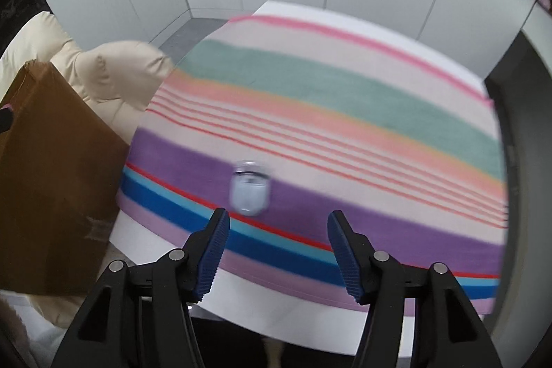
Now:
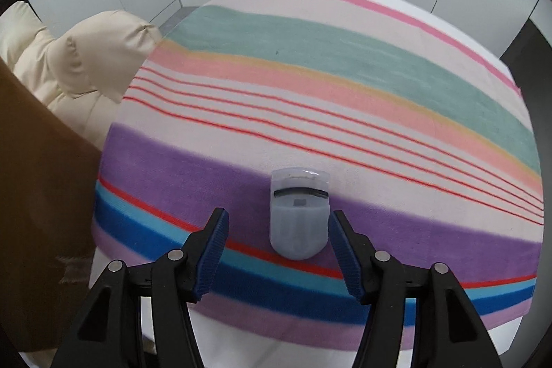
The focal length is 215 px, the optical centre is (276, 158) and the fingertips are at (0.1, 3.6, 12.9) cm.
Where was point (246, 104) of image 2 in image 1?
[231, 119]
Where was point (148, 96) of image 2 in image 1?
[163, 109]
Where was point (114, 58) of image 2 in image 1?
[137, 78]
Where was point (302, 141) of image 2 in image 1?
[270, 147]
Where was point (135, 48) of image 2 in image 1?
[154, 73]
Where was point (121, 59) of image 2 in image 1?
[142, 79]
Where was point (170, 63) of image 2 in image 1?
[179, 86]
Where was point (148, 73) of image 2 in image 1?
[164, 93]
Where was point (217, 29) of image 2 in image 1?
[214, 62]
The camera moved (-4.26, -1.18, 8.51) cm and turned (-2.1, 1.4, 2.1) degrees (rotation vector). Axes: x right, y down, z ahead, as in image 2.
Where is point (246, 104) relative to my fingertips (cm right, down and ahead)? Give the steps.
Match in image 1: (231, 119)
Lens distortion: too large to triangulate
Depth by eye ~ 17.1 cm
Right of the camera = (x - centre x) * depth / focal length = (246 - 276) * 17.1 / 215 = -2.4 cm
Down from the camera = (y - centre y) * depth / focal length = (104 - 158) * 17.1 / 215 = -4.3 cm
From the fingertips = (right, down, depth) - fingertips = (-2.4, -4.3, 17.1) - (0.1, 3.6, 12.9) = (-2.5, -7.9, 4.2) cm
Between the fingers? no
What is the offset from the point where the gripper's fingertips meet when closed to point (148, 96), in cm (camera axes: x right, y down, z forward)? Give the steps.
Match in image 1: (163, 109)
Lens distortion: too large to triangulate
Depth by eye ~ 17.1 cm
Right of the camera ~ -12.1 cm
Down from the camera ~ -5.9 cm
From the fingertips = (right, down, depth) - fingertips = (-12.1, -5.9, 17.1) - (0.1, 3.6, 12.9) = (-12.2, -9.5, 4.2) cm
Between the fingers? no
